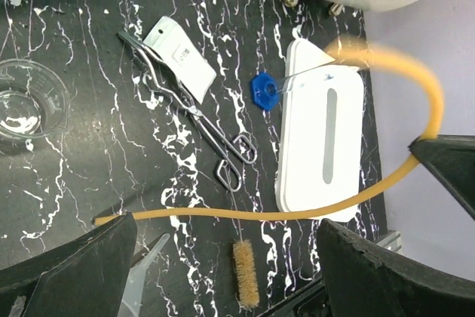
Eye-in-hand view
To place the blue cap near <262, 83> at the white card near <167, 39>, which direction across the image would it travel, left or right? Left
Would a 800 millimetres advance of the gripper leave its fingertips short of the spot where they're even with the blue cap near <262, 83>? Return a boolean. False
